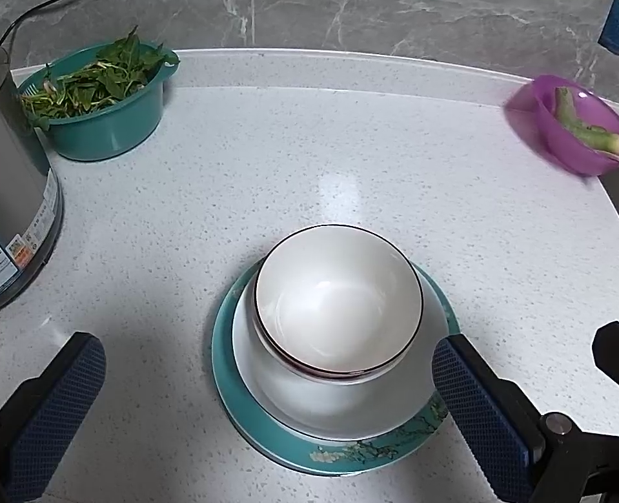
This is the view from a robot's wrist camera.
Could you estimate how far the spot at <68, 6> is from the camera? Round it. 0.41m
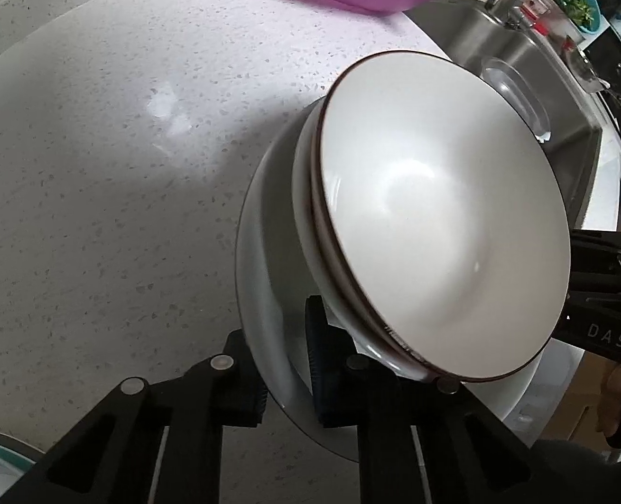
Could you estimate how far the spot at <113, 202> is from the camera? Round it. 0.10m
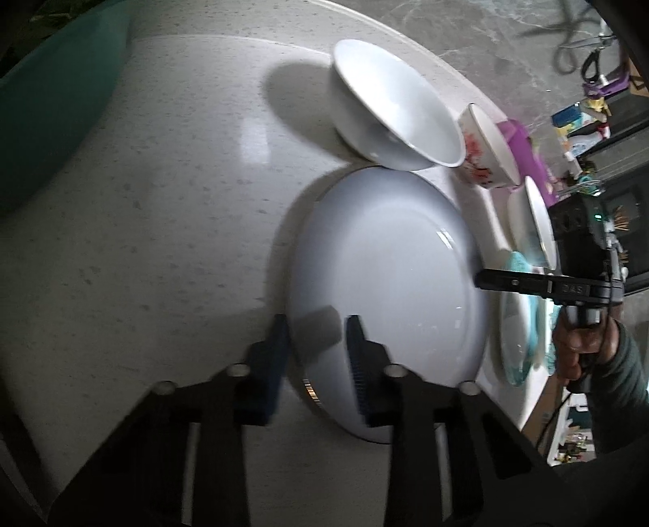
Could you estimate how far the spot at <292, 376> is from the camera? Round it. 0.12m
